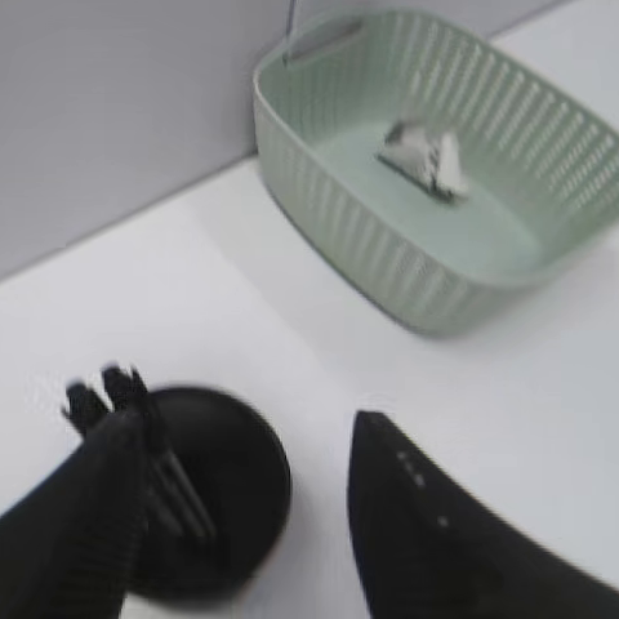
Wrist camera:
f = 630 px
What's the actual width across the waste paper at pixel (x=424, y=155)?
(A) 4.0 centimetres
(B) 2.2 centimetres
(A)

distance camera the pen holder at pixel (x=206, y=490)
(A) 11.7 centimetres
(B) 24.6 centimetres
(B)

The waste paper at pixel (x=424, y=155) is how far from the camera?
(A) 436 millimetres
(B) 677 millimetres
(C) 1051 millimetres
(A)

